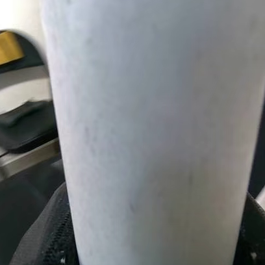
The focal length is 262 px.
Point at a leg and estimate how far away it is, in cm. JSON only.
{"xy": [160, 136], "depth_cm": 5.3}
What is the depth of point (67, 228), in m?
0.06
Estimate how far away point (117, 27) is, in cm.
4.7
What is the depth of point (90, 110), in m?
0.05
